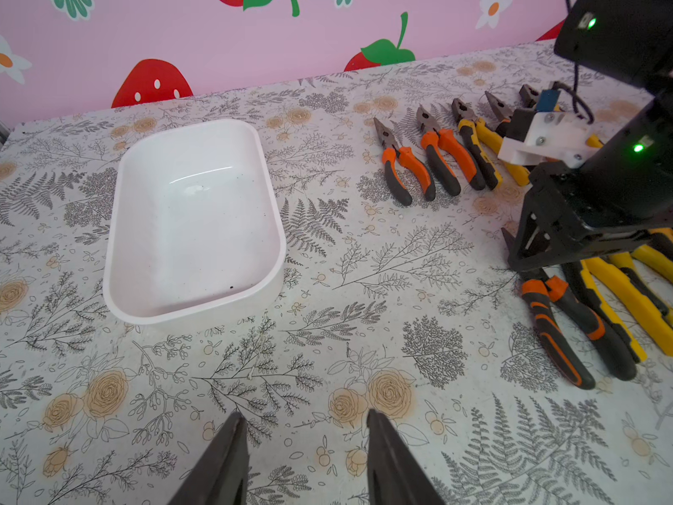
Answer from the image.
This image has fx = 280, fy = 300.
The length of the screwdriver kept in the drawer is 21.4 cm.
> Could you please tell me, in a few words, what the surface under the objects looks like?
A pale tablecloth with a botanical print
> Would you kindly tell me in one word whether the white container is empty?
Yes
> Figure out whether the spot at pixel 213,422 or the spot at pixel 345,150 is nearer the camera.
spot at pixel 213,422
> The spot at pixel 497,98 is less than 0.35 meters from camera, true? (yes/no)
No.
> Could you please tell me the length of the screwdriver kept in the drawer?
The screwdriver kept in the drawer is 21.4 cm long.
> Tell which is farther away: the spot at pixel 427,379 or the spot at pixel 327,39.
spot at pixel 327,39
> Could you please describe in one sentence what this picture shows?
An empty white container sits on a plant-patterned surface beside several pliers with orange-and-black or yellow-and-black handles, with a black robotic gripper reaching in from the right and dark gripper fingers at the bottom edge.
